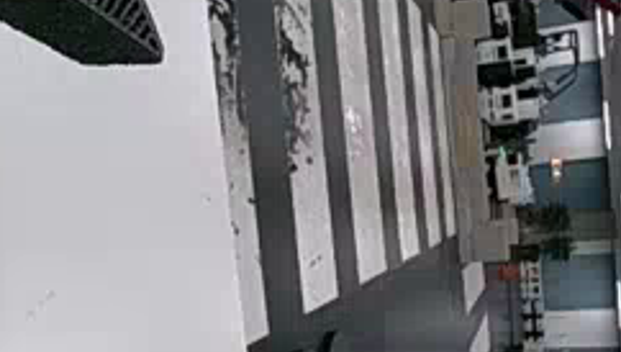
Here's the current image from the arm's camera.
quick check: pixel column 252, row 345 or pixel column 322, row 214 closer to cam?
Pixel column 252, row 345
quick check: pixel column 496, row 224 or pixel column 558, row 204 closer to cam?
Pixel column 496, row 224
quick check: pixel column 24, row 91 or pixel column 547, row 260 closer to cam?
Pixel column 24, row 91
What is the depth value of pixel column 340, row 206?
Approx. 2.94 m
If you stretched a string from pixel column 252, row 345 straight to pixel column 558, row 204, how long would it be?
Approx. 12.36 m
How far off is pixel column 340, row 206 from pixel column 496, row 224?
Approx. 4.88 m
